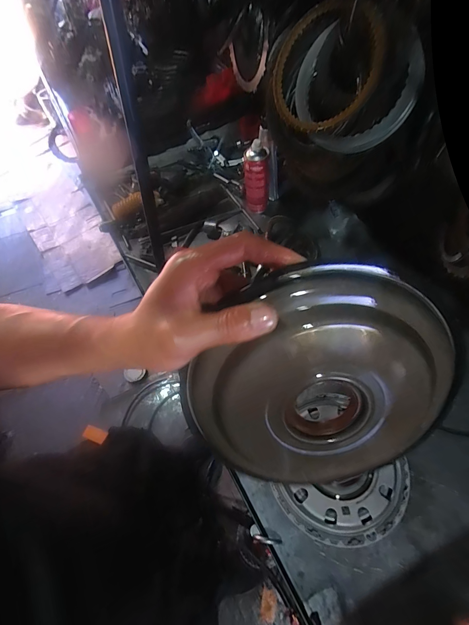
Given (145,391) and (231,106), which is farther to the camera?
(145,391)

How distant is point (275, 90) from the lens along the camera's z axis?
20.39 inches

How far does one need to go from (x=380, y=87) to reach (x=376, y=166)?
0.377 ft

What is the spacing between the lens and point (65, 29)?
138.9 cm

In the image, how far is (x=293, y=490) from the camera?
45.4cm

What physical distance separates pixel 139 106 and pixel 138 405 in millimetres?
1144

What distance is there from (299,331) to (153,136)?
1.05m

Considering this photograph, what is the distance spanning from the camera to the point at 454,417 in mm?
575

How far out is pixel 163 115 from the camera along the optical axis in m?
1.00

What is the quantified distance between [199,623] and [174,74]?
5.233 ft

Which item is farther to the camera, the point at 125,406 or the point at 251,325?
the point at 125,406

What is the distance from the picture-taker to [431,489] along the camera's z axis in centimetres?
53.0

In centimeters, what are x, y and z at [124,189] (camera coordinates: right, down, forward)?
(-33.3, -37.1, 95.0)

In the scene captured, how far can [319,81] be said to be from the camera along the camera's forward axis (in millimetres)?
504

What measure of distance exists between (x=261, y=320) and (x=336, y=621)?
49.9 cm

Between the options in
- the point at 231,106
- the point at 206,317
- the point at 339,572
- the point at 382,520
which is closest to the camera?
the point at 206,317

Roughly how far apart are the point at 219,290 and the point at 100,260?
1851 mm

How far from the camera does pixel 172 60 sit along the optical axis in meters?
1.28

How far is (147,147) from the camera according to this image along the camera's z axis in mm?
1042

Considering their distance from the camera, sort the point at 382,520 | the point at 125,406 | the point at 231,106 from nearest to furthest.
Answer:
the point at 382,520 → the point at 231,106 → the point at 125,406

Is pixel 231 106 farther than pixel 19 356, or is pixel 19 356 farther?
pixel 231 106

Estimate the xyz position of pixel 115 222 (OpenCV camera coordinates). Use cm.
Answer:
(-32.1, -24.3, 84.9)

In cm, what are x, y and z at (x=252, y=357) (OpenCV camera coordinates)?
(1.3, 3.2, 22.5)
